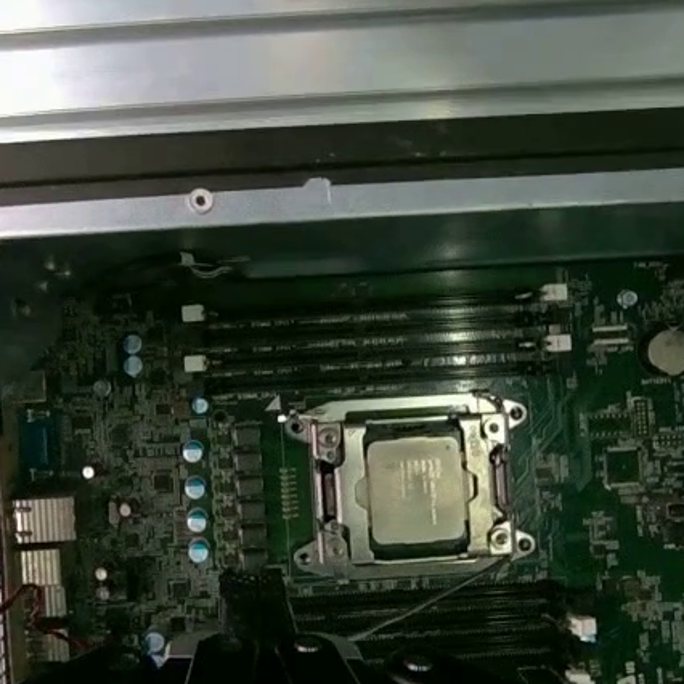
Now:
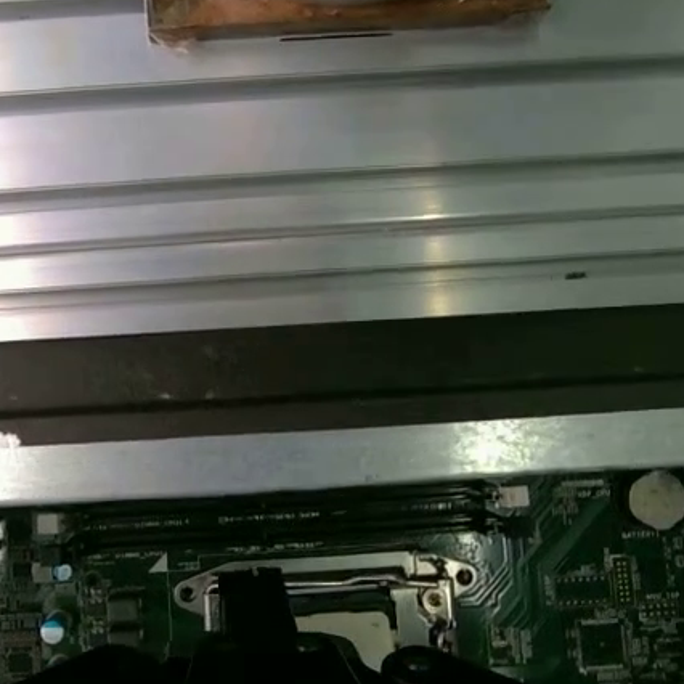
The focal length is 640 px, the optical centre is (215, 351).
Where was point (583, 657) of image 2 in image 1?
[608, 476]
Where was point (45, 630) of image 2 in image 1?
[186, 451]
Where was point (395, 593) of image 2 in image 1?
[463, 423]
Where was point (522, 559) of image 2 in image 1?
[562, 401]
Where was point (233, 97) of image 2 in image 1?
[323, 27]
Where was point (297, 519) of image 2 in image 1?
[384, 367]
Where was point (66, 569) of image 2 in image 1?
[202, 402]
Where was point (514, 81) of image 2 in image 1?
[559, 14]
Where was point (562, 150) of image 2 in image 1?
[598, 73]
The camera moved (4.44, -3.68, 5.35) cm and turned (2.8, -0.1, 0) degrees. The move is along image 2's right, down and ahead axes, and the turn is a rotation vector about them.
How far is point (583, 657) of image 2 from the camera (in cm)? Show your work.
Match in image 1: (608, 476)
Lens distortion: small
With the camera's turn undone = (608, 476) rotated by (-2.8, 0.1, 0) degrees = (614, 509)
Parallax in y = 509 - 657 = -148 px
Pixels from centre = 509 - 351 = 158 px
Depth = (focal length · move down - pixels from centre · move ahead) / parallax = (640 · (-3.68) - 158 · 5.35) / (-148) = (-2355.2 - 845.3) / (-148) = -3200.5 / (-148) = 21.6 cm
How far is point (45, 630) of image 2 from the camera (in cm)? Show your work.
Match in image 1: (186, 451)
Lens distortion: small
With the camera's turn undone = (186, 451) rotated by (-2.8, 0.1, 0) degrees = (187, 483)
Parallax in y = 483 - 630 = -147 px
Pixels from centre = 483 - 351 = 132 px
Depth = (focal length · move down - pixels from centre · move ahead) / parallax = (640 · (-3.68) - 132 · 5.35) / (-147) = (-2355.2 - 706.2) / (-147) = -3061.4 / (-147) = 20.8 cm
